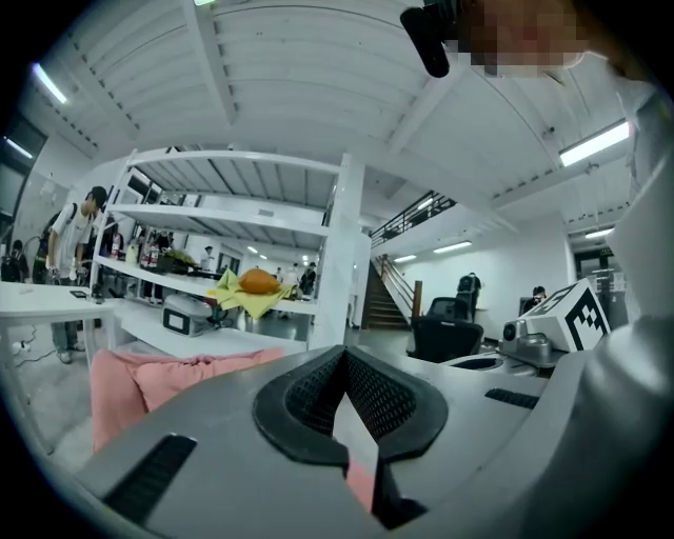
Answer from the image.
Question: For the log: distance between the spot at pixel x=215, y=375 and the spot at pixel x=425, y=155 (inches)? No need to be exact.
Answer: 98in

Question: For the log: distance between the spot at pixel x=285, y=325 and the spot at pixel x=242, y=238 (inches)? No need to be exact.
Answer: 88in

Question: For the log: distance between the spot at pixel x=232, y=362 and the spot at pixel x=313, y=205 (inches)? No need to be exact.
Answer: 52in

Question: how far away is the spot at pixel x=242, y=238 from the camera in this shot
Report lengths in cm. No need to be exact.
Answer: 123cm

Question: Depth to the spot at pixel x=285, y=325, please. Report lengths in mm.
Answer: 2952mm

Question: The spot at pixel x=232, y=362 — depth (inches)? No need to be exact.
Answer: 16in

